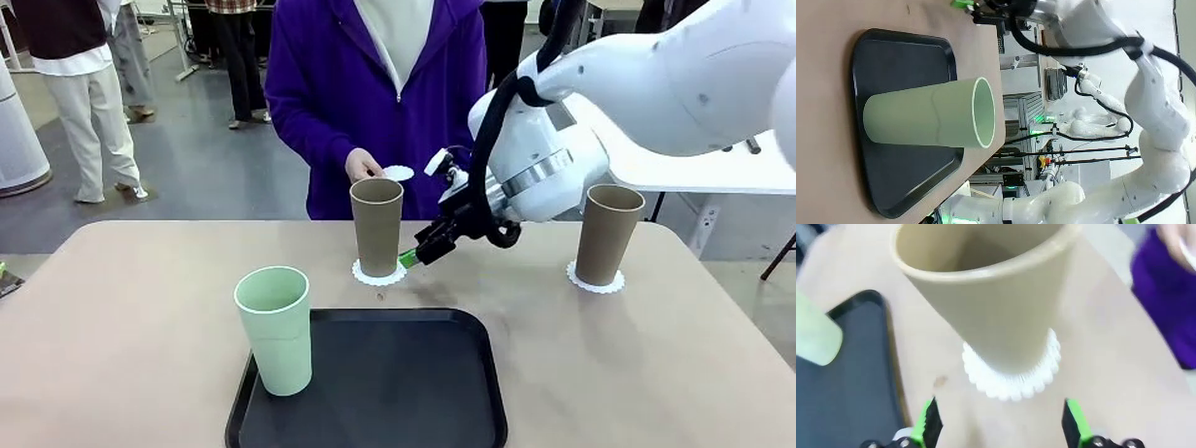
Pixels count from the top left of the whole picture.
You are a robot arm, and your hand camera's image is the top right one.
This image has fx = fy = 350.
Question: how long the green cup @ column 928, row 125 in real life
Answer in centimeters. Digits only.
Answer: 17.7

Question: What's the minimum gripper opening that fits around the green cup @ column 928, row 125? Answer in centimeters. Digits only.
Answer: 7.1

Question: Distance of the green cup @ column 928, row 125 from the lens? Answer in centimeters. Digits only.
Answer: 39.6

